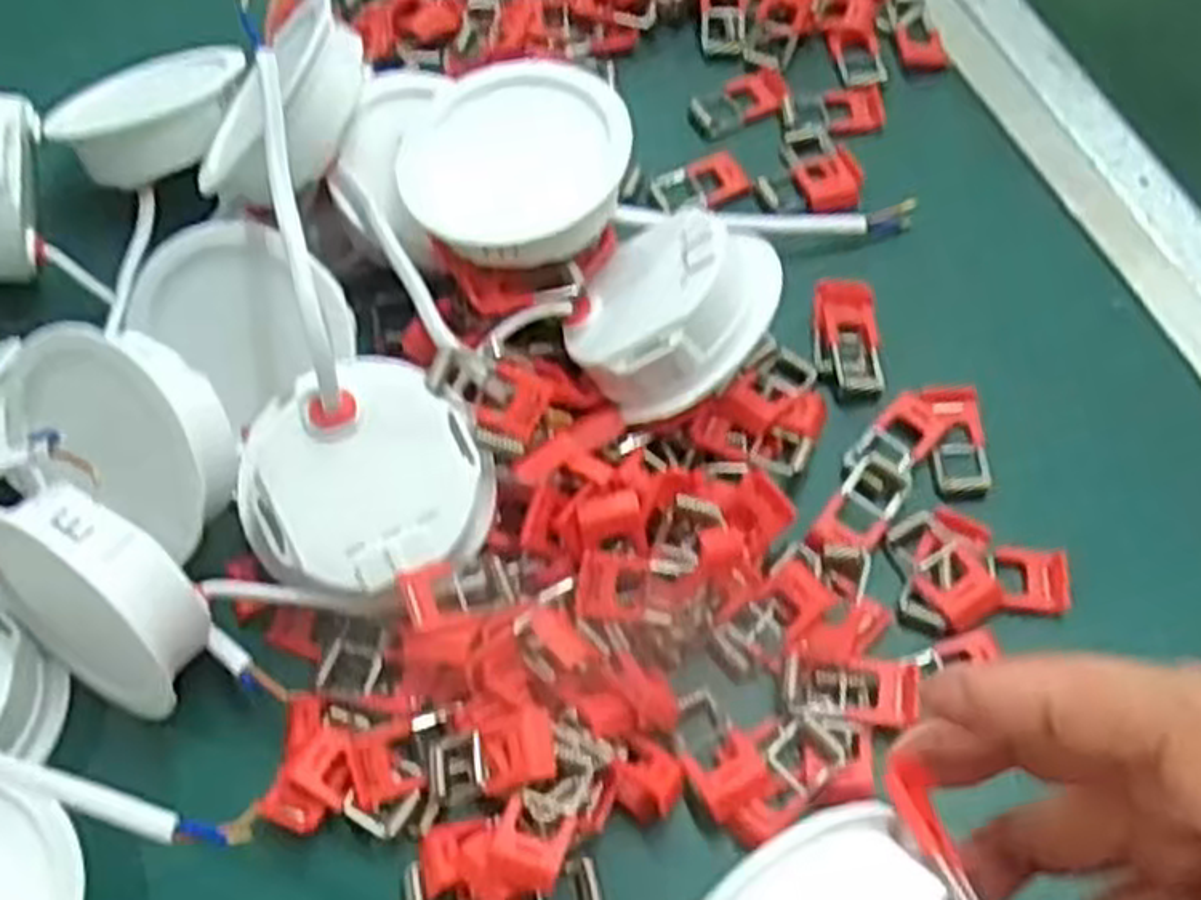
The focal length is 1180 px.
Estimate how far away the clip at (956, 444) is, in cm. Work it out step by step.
Opposite edges: (946, 388), (965, 499)
Real size: about 3.5 cm
Apparent size = sqrt((965 - 946)^2 + (499 - 388)^2) = 113 px
Depth = focal length * real size / apparent size = 1180 * 3.5 / 113 = 36.5 cm
